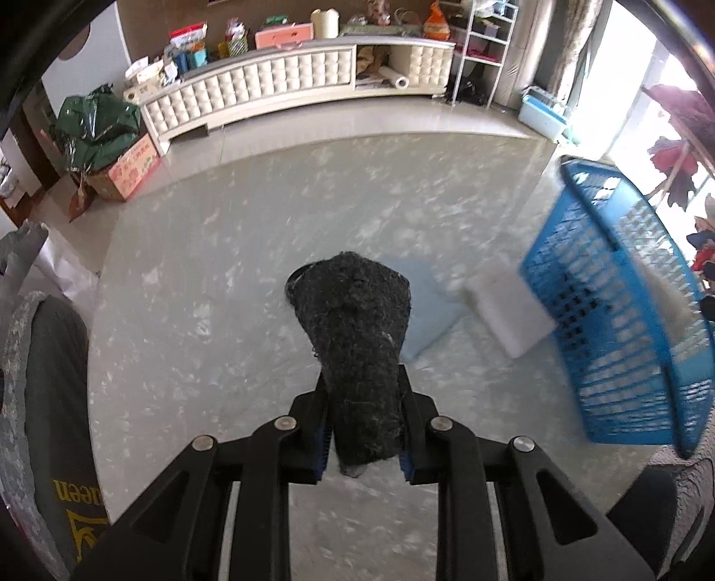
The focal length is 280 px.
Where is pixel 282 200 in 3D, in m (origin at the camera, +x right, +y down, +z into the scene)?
(-0.089, -0.112, 0.287)

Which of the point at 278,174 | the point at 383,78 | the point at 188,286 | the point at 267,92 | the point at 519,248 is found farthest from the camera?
the point at 383,78

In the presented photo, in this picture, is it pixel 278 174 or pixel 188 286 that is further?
pixel 278 174

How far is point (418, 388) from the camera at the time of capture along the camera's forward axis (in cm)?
20.3

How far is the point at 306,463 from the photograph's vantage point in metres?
0.065

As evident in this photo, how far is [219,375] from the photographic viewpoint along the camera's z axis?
0.659 ft

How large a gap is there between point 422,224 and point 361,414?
23.5 centimetres

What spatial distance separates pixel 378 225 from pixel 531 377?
0.692 ft

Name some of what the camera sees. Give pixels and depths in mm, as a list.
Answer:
- dark fuzzy cloth [358, 340]: 98 mm
- table [224, 277]: 242 mm

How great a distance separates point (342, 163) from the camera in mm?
319

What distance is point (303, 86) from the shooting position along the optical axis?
1.055 metres

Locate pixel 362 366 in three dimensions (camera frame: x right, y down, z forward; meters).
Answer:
(0.000, 0.023, 0.091)

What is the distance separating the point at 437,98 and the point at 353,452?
1.859 m

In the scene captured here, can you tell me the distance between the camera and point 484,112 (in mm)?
1306

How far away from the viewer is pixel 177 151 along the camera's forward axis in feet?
3.449

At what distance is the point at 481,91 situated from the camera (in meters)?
1.273

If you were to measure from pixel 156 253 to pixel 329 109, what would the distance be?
1.326m
